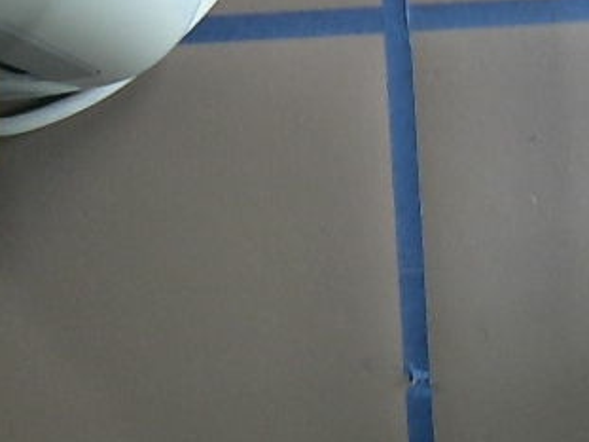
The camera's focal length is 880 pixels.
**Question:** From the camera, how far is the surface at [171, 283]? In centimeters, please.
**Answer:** ~33.1 centimeters

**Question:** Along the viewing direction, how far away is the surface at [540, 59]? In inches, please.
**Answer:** ~12.7 inches

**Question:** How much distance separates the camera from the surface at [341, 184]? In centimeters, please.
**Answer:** ~32.7 centimeters

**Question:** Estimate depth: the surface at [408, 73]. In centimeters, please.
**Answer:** ~32.5 centimeters

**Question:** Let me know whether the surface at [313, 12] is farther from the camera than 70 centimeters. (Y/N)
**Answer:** N

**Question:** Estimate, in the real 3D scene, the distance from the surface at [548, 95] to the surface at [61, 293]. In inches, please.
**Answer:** ~7.7 inches

